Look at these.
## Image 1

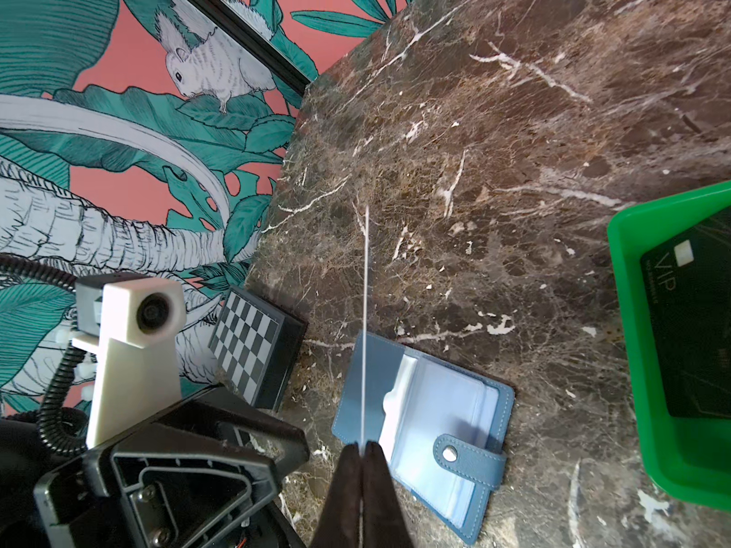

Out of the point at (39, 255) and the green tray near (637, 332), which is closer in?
The green tray near (637, 332).

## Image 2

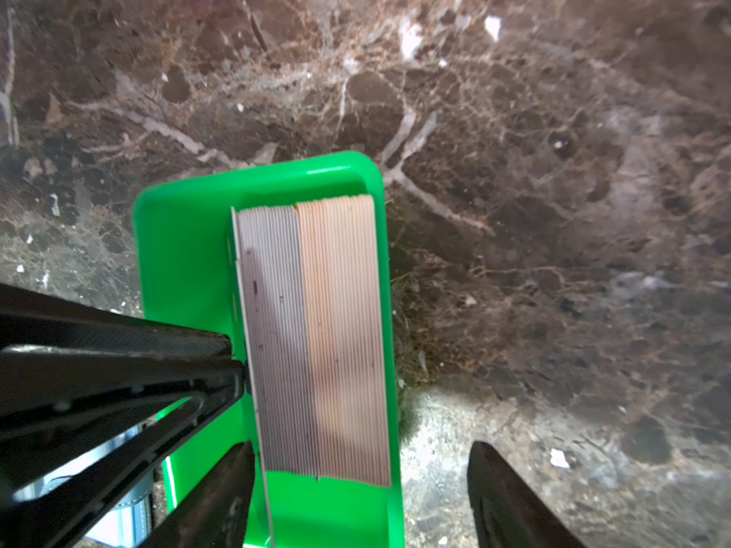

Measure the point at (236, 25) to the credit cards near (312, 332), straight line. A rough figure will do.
14 centimeters.

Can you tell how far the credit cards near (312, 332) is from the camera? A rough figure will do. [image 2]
10 centimeters.

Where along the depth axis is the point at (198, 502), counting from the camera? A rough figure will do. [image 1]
15 centimeters.

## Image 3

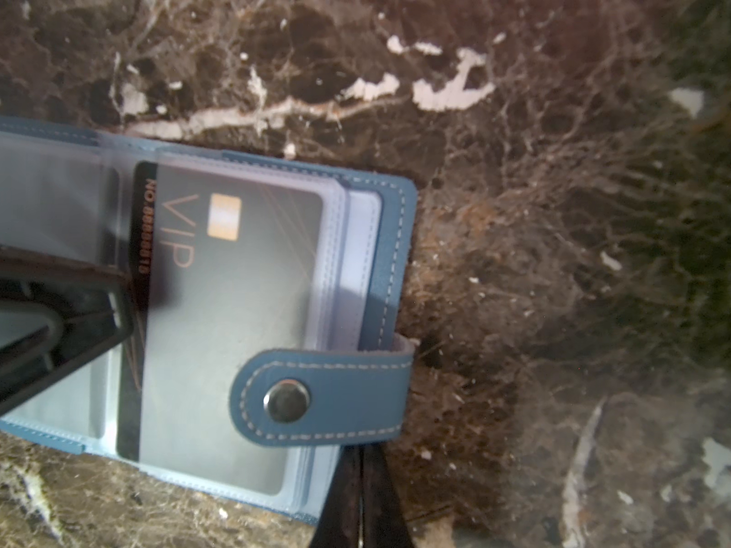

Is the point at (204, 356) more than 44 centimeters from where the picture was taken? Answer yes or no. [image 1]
Yes.

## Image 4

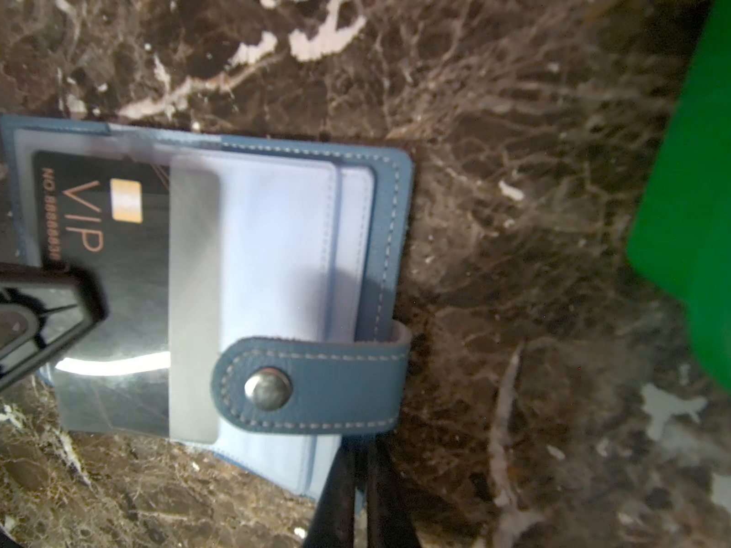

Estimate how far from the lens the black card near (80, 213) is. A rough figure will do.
9 centimeters.

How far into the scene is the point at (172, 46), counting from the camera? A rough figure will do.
10 centimeters.

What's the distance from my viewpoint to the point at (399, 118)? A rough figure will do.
8 centimeters.

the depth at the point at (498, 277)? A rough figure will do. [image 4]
8 centimeters.

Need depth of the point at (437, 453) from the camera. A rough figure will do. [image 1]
22 centimeters.

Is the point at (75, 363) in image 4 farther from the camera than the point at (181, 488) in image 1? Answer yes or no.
No.

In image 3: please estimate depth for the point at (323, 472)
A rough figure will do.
9 centimeters.

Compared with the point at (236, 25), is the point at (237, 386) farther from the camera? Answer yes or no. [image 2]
No.

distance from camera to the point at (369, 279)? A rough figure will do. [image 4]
8 centimeters.

